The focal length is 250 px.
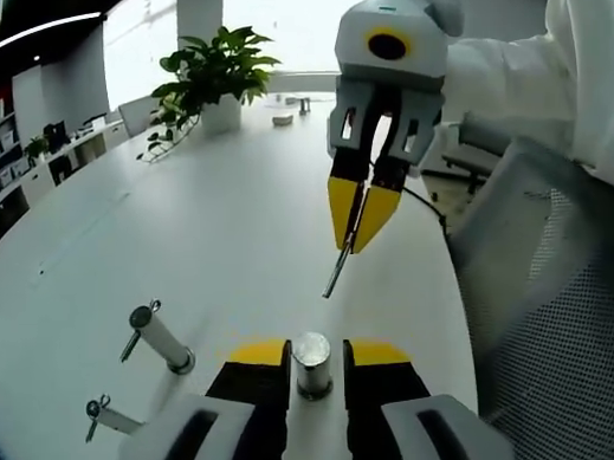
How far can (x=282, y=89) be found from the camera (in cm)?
210.2

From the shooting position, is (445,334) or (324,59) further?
(324,59)

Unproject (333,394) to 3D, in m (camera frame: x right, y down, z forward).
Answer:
(0.018, 0.115, 0.147)

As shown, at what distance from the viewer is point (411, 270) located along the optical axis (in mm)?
240

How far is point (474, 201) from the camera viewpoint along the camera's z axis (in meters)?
0.25

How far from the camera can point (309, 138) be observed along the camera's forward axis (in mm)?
614

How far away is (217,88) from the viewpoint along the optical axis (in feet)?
1.96

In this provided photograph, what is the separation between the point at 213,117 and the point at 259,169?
380 mm

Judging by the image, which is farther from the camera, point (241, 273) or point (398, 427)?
point (241, 273)

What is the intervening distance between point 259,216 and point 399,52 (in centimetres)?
26.0

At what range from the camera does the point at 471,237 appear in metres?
0.24

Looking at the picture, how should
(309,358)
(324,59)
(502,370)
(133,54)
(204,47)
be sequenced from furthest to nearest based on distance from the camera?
(133,54) → (324,59) → (204,47) → (502,370) → (309,358)

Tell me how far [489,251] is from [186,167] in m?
0.57

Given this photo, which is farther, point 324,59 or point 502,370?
point 324,59

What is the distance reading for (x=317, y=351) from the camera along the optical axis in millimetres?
114

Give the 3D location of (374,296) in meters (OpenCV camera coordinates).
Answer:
(0.062, 0.061, 0.218)

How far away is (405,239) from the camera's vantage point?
0.28 metres

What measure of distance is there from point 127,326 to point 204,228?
165 millimetres

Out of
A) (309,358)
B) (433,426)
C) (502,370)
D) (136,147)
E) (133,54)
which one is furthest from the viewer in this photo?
(133,54)

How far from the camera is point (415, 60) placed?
0.383 feet

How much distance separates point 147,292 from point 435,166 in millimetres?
2376

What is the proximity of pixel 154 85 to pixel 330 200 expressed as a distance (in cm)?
351.6

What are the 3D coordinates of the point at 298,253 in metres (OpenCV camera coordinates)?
(-0.009, 0.025, 0.268)
